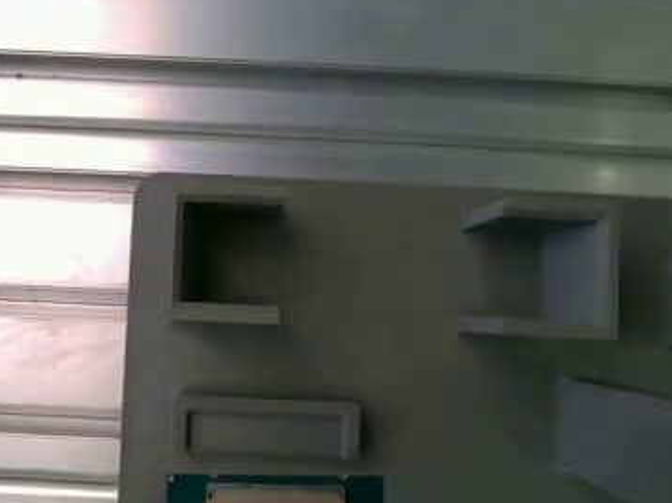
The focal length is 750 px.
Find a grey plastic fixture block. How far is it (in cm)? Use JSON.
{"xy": [577, 235], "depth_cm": 21.9}
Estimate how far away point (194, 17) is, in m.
0.26
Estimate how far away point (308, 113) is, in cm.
25.4
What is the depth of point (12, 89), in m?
0.26
